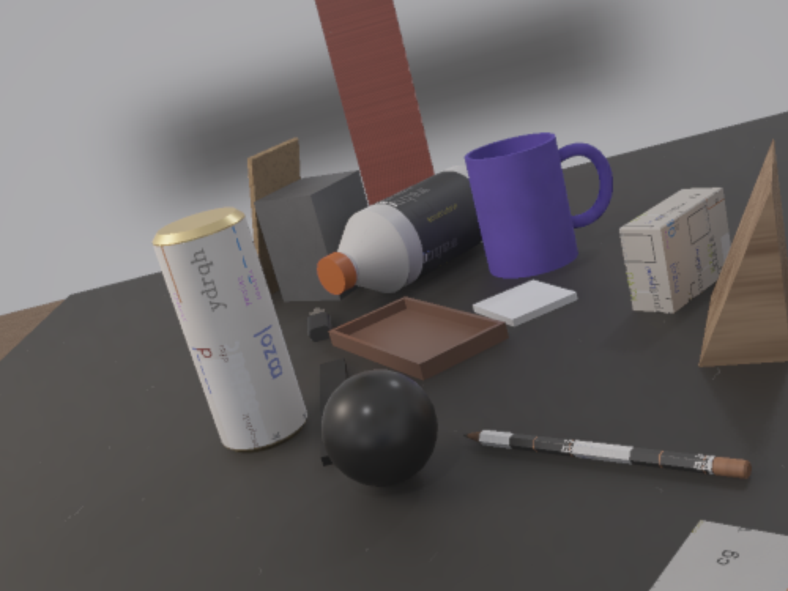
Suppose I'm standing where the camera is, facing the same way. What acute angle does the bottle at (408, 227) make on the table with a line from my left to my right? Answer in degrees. 46 deg
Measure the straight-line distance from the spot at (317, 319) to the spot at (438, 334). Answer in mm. 110 mm
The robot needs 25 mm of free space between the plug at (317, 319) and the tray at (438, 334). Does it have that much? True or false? false
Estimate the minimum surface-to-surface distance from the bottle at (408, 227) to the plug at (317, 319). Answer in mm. 14 mm
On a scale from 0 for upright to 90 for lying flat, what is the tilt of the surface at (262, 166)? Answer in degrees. 16 deg
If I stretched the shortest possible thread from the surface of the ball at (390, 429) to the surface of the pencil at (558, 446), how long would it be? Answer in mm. 21 mm
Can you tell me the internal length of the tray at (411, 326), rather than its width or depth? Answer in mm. 112 mm
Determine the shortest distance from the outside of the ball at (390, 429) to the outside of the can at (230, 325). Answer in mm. 61 mm
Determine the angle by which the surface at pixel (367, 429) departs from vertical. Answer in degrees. 26 deg
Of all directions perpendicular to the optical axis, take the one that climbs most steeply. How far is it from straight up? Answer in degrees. 18 deg
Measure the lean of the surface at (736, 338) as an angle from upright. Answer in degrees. 0 deg
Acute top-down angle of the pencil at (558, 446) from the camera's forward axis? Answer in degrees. 49 deg
